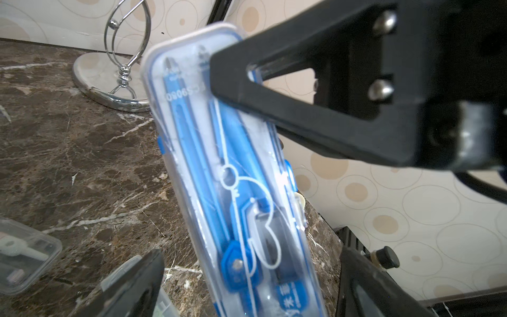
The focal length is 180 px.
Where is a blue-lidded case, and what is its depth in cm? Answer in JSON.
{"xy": [229, 171], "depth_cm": 7.6}
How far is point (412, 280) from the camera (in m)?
0.507
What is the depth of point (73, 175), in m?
0.232
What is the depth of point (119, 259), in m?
0.211
